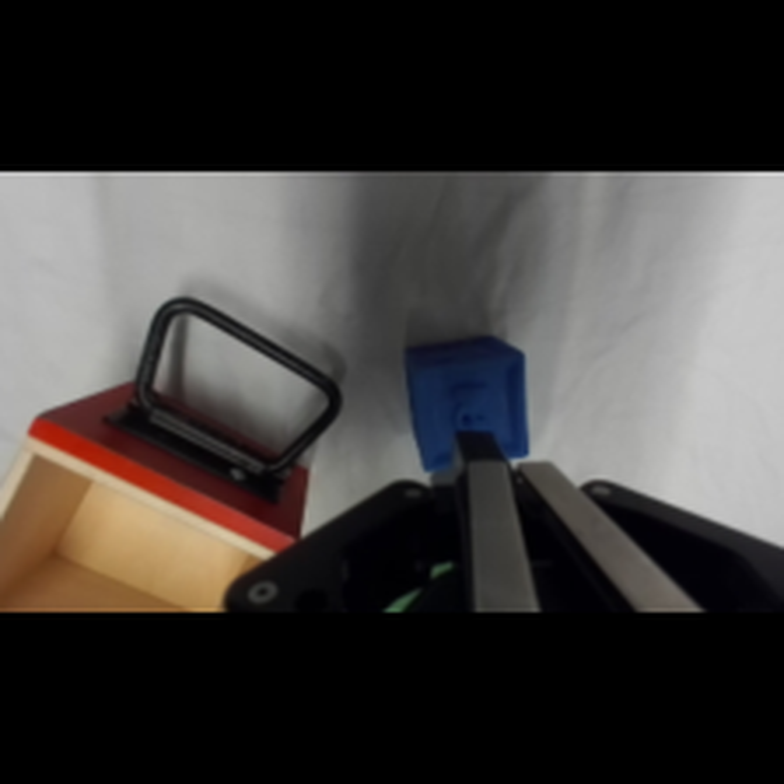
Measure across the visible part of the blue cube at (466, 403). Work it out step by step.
Actual span: about 5.7 cm
Edge pixels: (410, 410), (524, 396)
Span in the image = sqrt((524 - 410)^2 + (410 - 396)^2) = 115 px
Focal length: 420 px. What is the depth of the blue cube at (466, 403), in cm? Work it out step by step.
Depth = focal length * actual span / span in the image = 420 * 5.7 / 115 = 20.8 cm
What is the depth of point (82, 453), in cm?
17.2
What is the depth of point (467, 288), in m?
0.247
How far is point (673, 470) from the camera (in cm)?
28.9
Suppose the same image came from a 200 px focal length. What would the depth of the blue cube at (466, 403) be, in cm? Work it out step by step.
Depth = focal length * actual span / span in the image = 200 * 5.7 / 115 = 9.9 cm
